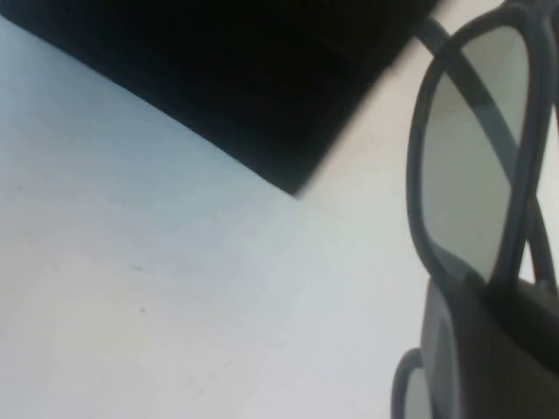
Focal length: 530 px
Which of the case at (237, 78) and the spot at pixel (493, 367) is at the front, depth-wise?
the spot at pixel (493, 367)
Distance between the spot at pixel (269, 233) and the case at (237, 78) please
around 7.6 centimetres
closer to camera: the spot at pixel (454, 51) or the spot at pixel (129, 318)?
the spot at pixel (454, 51)
If I'm looking through this camera, how far away is the spot at pixel (417, 313)?
around 25.4 centimetres
Guess how far the spot at pixel (421, 124) is from the lens.
around 23.3 centimetres
I'd like the distance from the camera to the spot at pixel (269, 233).
around 25.8 centimetres
Find the distance between the spot at pixel (421, 124) and the spot at pixel (493, 367).
around 16.8 centimetres
